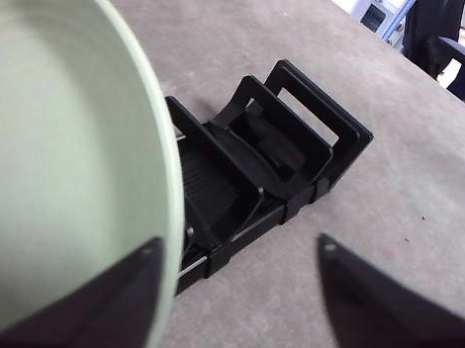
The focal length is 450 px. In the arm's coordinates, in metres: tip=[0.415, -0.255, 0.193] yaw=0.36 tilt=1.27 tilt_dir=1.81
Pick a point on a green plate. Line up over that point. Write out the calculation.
Green plate: pixel (36, 140)
Where the gripper would land: below the picture
Offset right in the picture ≈ -0.078 m
Offset up in the picture ≈ 0.075 m
Picture right, in the arm's axes = (cos(yaw), sin(yaw)) = (cos(0.36), sin(0.36)) = (0.936, 0.352)
Picture up, in the arm's axes = (-sin(yaw), cos(yaw)) = (-0.352, 0.936)
Move = offset right × picture right + offset up × picture up = -0.078 × (0.936, 0.352) + 0.075 × (-0.352, 0.936) = (-0.099, 0.043) m
Target = tip + move = (0.415, -0.255) + (-0.099, 0.043) = (0.316, -0.212) m
Distance to move = √((-0.099)² + 0.043²) = 0.108 m
Lined up before moving (within 0.02 m)? 0.108 ≥ 0.02, so no
